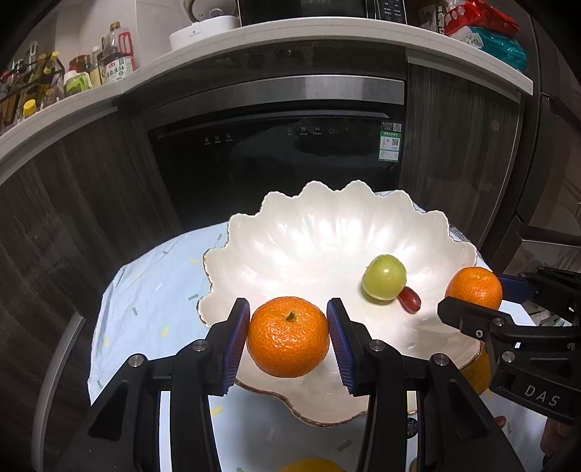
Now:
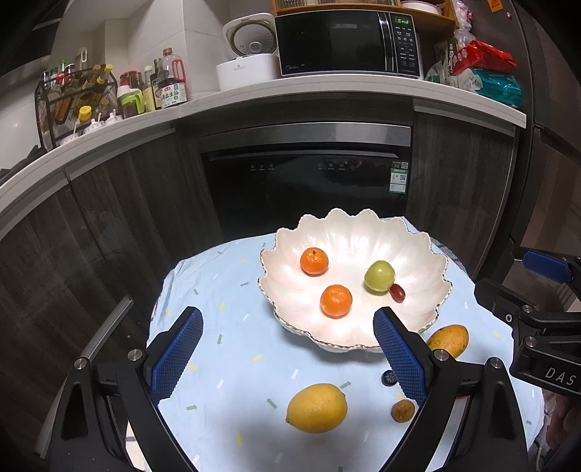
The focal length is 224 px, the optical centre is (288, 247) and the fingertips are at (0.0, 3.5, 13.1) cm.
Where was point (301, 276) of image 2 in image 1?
[268, 282]
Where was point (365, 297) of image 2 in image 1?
[364, 309]
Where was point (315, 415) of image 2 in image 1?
out of view
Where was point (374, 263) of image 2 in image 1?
[376, 260]
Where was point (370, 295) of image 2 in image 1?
[372, 306]
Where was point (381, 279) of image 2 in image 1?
[388, 283]
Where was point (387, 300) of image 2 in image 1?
[395, 311]
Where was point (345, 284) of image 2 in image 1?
[333, 289]
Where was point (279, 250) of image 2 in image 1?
[234, 247]
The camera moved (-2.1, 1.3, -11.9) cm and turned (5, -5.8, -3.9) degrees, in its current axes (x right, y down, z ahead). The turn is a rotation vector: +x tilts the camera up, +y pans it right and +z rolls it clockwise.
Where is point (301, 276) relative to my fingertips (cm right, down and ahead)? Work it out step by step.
Same point in image 1: (268, 282)
Lens distortion: small
Without the rotation = (268, 282) rotated by (-5, 5.8, 3.9) degrees = (288, 301)
Shift in y = 301 − 276 = 25 px
Pixels from centre = 301 − 247 = 54 px
Depth = (focal length × move down − pixels from centre × move ahead) ÷ shift = (224 × 1.3 − 54 × (-11.9)) ÷ 25 = (291.2 − (-642.6)) ÷ 25 = 933.8 ÷ 25 = 37.4 cm
Right of the camera ≈ 2.2 cm
Down from the camera ≈ 5.0 cm
Offset = (right, down, depth) − fingertips = (2.2, 5.0, 37.4) − (0.0, 3.5, 13.1) = (2.2, 1.5, 24.3) cm
If I closed now, would that point be between the fingertips? no
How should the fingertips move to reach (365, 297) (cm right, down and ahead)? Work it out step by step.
Same point in image 1: (364, 309)
Lens distortion: small
Without the rotation = (364, 309) rotated by (-5, 5.8, 3.9) degrees = (388, 340)
Shift in y = 340 − 297 = 43 px
Pixels from centre = 340 − 247 = 93 px
Depth = (focal length × move down − pixels from centre × move ahead) ÷ shift = (224 × 1.3 − 93 × (-11.9)) ÷ 43 = (291.2 − (-1106.7)) ÷ 43 = 1397.9 ÷ 43 = 32.5 cm
Right of the camera ≈ 12.0 cm
Down from the camera ≈ 7.8 cm
Offset = (right, down, depth) − fingertips = (12.0, 7.8, 32.5) − (0.0, 3.5, 13.1) = (12.0, 4.3, 19.4) cm
If I closed now, would that point be between the fingertips? no
